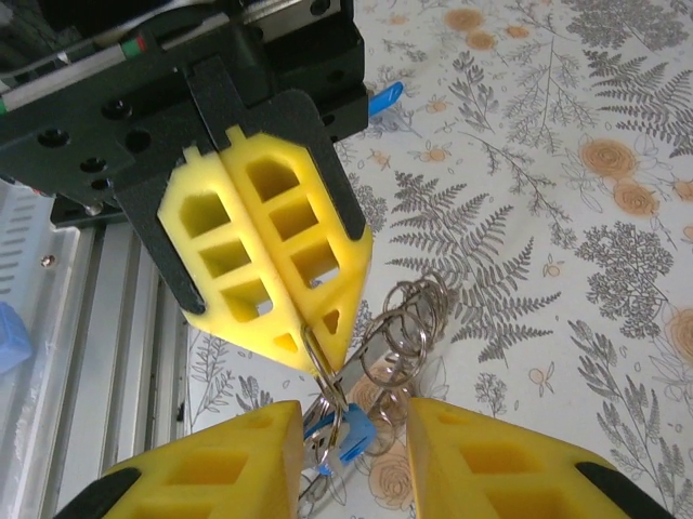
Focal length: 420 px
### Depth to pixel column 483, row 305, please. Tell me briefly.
Looks like 26.6 centimeters.

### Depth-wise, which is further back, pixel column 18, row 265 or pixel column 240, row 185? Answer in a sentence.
The farther one is pixel column 18, row 265.

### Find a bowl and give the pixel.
I don't see any bowl in this image.

